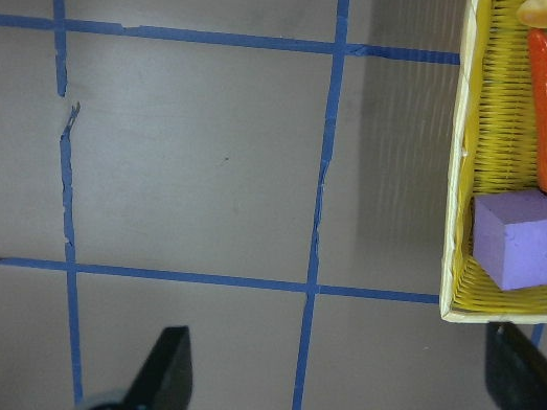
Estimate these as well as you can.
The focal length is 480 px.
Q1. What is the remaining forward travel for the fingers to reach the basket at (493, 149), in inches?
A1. Approx. 11.0 inches.

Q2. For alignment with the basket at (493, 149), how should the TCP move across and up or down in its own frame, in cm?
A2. 16.2 centimetres right, 4.1 centimetres up.

